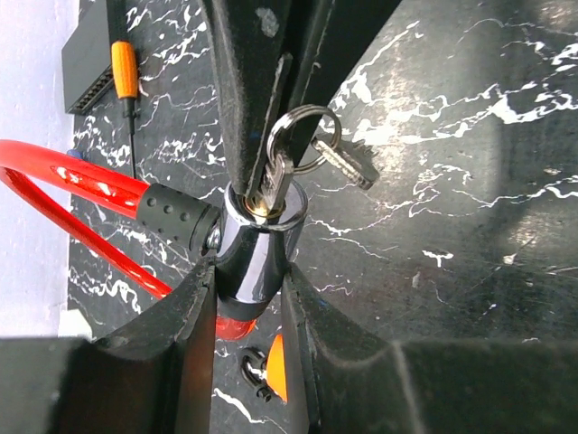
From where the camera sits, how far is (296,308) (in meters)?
0.10

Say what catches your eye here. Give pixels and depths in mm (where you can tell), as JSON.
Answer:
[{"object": "dangling spare key", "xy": [345, 163], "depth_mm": 97}, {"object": "shiny chrome lock barrel", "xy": [252, 249], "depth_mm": 115}, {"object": "small silvery key", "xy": [275, 178], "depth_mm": 97}, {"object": "wire ring", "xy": [304, 136]}]

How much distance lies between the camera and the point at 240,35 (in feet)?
0.23

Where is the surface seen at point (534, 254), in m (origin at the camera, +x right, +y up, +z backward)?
(0.116, -0.018, -0.194)

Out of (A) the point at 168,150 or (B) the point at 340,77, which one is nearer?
(B) the point at 340,77

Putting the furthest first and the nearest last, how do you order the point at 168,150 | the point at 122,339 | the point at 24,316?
the point at 24,316
the point at 168,150
the point at 122,339

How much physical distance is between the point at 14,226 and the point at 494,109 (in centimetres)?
61.2

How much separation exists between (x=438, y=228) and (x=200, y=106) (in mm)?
247

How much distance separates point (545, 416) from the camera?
31 mm

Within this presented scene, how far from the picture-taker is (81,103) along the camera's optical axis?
0.52 meters

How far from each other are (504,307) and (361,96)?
0.15 m

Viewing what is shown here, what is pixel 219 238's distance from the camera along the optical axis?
0.12 meters

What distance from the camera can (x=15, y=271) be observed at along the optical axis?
0.55m

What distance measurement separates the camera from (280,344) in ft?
0.89

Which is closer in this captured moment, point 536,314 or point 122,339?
point 122,339

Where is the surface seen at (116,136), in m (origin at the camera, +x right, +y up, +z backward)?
(-0.220, 0.102, -0.481)

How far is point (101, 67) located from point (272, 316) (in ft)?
1.22

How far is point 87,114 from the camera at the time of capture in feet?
1.79
